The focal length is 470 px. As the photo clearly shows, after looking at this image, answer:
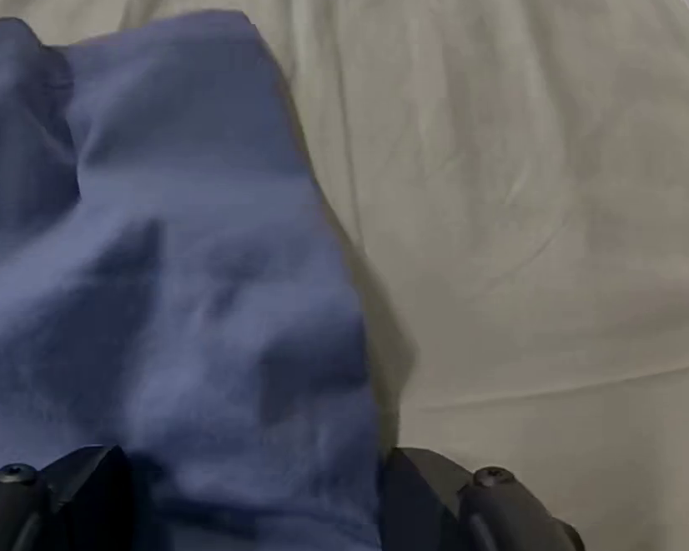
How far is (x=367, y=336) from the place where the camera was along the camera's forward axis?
0.119m

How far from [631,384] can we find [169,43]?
0.177 metres

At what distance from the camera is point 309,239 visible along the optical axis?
12.5 cm

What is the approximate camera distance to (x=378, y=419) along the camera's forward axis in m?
0.117

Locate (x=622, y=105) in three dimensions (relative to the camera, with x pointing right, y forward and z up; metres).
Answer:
(0.120, 0.173, 0.068)

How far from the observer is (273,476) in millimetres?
108

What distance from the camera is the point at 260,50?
13.7 centimetres

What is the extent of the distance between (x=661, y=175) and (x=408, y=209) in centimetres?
11.8

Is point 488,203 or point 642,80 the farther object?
point 642,80

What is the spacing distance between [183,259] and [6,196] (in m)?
0.063

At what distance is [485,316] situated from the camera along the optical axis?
126 mm

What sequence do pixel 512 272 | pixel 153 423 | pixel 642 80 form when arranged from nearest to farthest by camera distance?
pixel 153 423 < pixel 512 272 < pixel 642 80

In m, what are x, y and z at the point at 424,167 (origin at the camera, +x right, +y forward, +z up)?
(0.024, 0.138, 0.032)

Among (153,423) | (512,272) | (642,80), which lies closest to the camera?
(153,423)

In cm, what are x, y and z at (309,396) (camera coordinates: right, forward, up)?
(-0.8, 11.6, -3.0)

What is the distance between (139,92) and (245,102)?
0.032 meters

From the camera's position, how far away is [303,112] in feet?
0.445

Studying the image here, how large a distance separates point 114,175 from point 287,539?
0.111 meters

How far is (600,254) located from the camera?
143mm

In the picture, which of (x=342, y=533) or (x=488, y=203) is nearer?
(x=342, y=533)

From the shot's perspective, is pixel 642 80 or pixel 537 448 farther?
pixel 642 80

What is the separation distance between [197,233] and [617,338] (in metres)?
0.129

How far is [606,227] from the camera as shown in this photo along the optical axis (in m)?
0.147
